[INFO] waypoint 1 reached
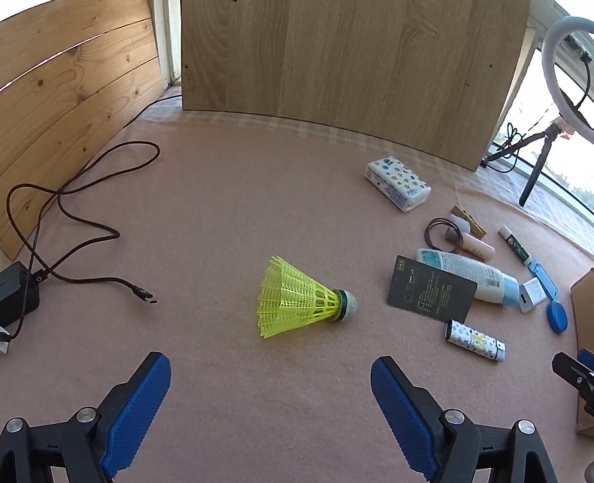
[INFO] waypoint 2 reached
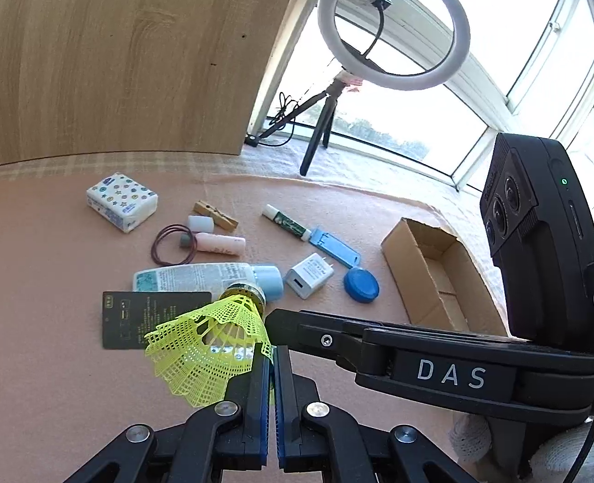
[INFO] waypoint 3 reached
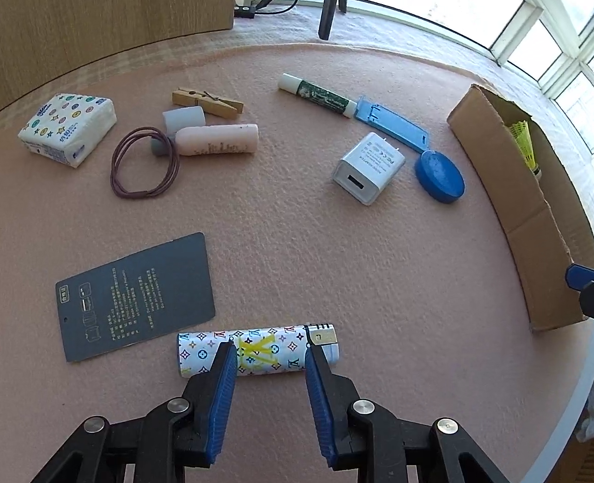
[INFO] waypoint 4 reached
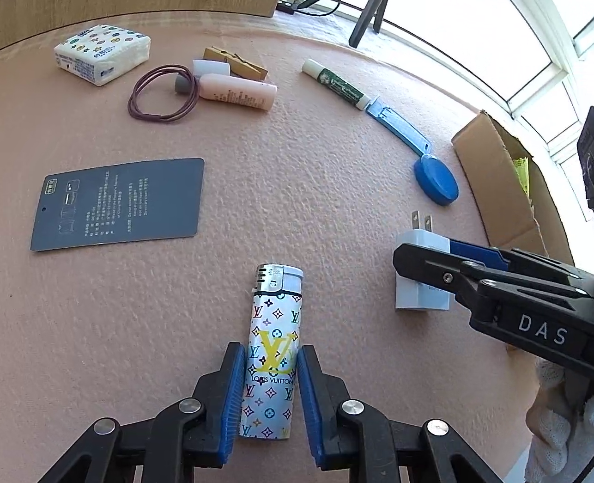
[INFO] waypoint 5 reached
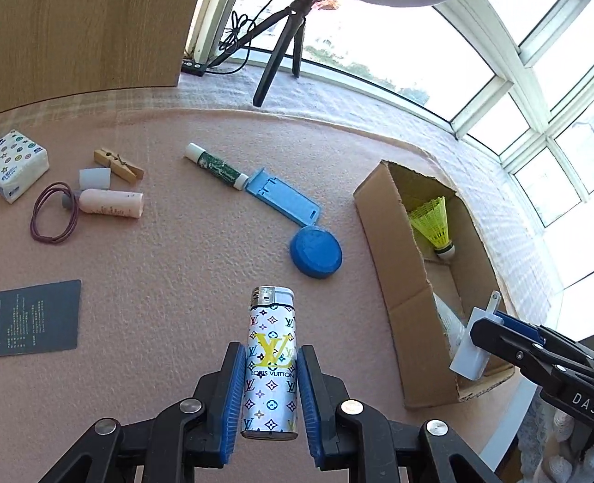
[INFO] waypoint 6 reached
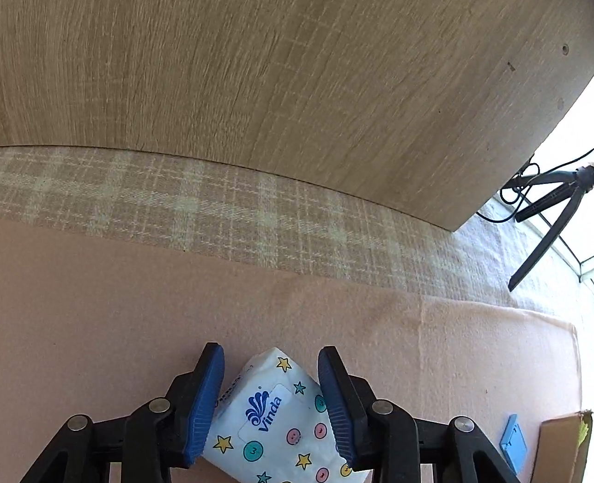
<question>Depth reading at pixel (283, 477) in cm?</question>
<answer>~8.2 centimeters</answer>
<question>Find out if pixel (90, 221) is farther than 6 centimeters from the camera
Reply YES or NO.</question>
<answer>YES</answer>
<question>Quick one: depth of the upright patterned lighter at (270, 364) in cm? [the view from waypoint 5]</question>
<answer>~10.3 centimeters</answer>
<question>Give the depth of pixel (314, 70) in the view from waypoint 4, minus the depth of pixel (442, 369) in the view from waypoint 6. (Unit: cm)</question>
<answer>7.1 centimeters</answer>
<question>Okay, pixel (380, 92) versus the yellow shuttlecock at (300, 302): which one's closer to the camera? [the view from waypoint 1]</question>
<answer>the yellow shuttlecock at (300, 302)</answer>
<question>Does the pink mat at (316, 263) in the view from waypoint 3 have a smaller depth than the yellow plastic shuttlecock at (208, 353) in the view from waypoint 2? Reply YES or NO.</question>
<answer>NO</answer>
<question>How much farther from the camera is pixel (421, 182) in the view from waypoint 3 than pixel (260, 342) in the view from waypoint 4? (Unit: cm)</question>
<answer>11.3 centimeters</answer>
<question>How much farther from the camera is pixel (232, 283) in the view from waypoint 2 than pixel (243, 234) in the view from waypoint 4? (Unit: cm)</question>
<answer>11.0 centimeters</answer>
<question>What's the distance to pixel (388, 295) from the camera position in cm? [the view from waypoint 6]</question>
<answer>~18.4 centimeters</answer>
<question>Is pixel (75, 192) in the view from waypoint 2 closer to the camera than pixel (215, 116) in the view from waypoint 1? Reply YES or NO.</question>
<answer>YES</answer>
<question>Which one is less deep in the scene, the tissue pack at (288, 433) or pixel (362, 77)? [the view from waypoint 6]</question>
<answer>the tissue pack at (288, 433)</answer>
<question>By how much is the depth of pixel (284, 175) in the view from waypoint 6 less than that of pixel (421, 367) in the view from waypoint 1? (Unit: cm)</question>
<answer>3.4 centimeters</answer>
